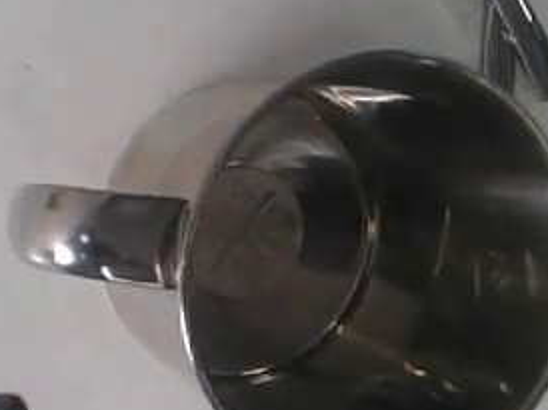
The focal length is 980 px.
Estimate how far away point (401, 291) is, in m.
0.237
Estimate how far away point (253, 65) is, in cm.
26.3
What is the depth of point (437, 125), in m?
0.211
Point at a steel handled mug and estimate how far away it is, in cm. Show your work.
Location: (329, 243)
Edge pixels: (176, 100), (535, 404)
Size in the image = √((535 − 176)² + (404 − 100)²) = 470 px
Real size ≈ 11.2 cm
Distance from the camera = focal length × real size ÷ size in the image = 980 × 11.2 ÷ 470 = 23.4 cm
